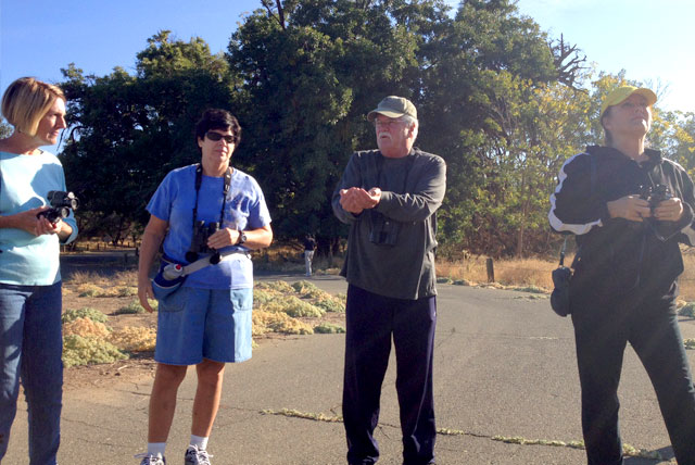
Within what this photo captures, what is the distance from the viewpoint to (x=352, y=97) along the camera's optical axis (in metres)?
27.1

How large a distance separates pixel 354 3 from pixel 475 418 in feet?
93.5

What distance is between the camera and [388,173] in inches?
152

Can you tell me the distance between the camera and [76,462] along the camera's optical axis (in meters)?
3.91

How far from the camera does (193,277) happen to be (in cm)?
362

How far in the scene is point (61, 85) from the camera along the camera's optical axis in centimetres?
3238

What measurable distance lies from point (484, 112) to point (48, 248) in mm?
29341

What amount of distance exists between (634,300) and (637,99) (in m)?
1.16

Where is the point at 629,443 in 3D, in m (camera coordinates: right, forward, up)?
(2.00, 4.30, -1.50)

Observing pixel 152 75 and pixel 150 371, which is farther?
pixel 152 75

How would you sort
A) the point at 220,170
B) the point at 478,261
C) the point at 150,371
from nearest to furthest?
the point at 220,170, the point at 150,371, the point at 478,261

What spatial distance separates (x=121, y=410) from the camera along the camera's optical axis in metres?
5.09

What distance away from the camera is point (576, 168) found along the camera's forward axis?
11.4 ft

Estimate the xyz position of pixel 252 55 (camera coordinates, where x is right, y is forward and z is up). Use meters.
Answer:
(-4.66, 29.69, 8.66)

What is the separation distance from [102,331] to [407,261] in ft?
18.2

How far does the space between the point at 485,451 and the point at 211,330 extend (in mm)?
2058

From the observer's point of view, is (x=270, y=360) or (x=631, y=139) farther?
(x=270, y=360)

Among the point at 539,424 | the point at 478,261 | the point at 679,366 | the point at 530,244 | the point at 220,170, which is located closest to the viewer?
the point at 679,366

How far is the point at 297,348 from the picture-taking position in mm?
7945

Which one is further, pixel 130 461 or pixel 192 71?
pixel 192 71

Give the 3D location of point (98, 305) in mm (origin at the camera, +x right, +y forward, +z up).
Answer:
(-4892, 11875, -1439)

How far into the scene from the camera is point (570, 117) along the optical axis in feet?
92.9

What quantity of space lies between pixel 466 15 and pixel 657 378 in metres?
29.7
